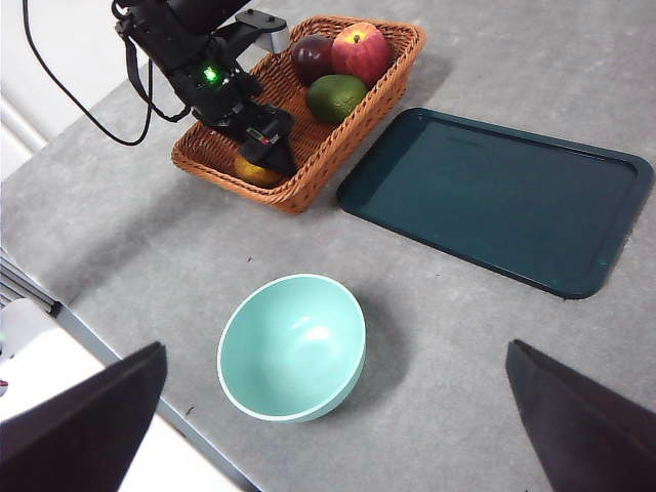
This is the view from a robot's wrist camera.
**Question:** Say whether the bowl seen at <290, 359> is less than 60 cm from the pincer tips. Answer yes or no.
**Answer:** Yes.

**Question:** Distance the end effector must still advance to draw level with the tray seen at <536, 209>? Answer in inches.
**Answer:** 11.9 in.

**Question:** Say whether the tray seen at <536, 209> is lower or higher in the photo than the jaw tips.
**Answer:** Higher.

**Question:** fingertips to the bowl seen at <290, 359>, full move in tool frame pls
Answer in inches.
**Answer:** 1.6 in left / 6.5 in down / 9.1 in forward.

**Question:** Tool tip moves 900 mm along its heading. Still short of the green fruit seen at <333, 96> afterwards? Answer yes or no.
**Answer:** No.

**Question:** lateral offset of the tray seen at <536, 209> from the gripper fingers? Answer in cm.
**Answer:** 18.2 cm right.

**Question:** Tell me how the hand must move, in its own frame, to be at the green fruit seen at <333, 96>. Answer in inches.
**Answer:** 0.1 in left / 1.5 in up / 17.2 in forward.

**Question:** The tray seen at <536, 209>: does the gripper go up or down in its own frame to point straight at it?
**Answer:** Down.

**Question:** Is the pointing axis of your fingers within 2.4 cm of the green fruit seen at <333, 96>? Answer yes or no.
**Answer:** No.

